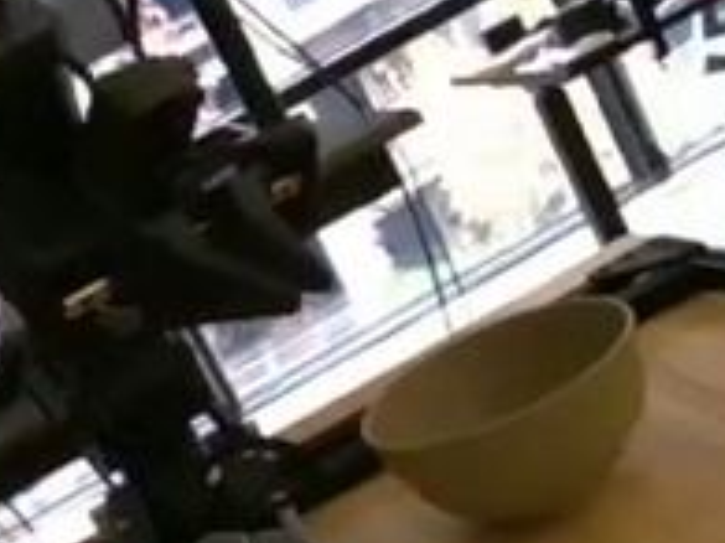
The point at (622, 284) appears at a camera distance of 90.5 cm.
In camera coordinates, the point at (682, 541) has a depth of 58.1 cm.
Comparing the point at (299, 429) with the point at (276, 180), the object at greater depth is the point at (299, 429).
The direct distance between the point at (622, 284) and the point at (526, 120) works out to 271.8 cm.
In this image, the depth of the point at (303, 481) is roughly 82.2 cm.
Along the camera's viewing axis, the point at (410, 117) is 128.6 cm out.
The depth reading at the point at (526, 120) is 357.7 cm.
